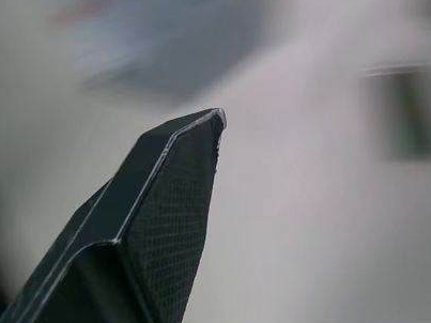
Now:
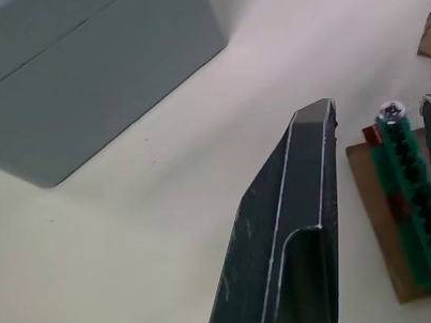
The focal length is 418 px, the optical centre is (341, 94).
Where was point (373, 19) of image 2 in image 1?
out of view
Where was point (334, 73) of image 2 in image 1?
[364, 31]
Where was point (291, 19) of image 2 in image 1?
out of view
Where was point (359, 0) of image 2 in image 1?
out of view
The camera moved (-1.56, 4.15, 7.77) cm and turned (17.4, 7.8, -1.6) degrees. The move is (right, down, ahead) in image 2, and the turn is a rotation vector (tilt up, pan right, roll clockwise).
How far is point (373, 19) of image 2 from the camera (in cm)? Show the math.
In image 1: out of view, so can't triangulate
Depth by eye ≈ 15.4 cm
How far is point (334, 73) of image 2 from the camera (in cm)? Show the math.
In image 1: (364, 31)
Lens distortion: small
With the camera's turn undone = (364, 31) rotated by (-17.4, -7.8, 1.6) degrees = (307, 159)
Shift in y = 159 - 73 = 86 px
Pixels from centre = 159 - 94 = 65 px
Depth = (focal length × move down - pixels from centre × move ahead) / shift = (418 × 4.15 - 65 × 7.77) / 86 = (1734.7 - 505.05) / 86 = 1229.65 / 86 = 14.3 cm
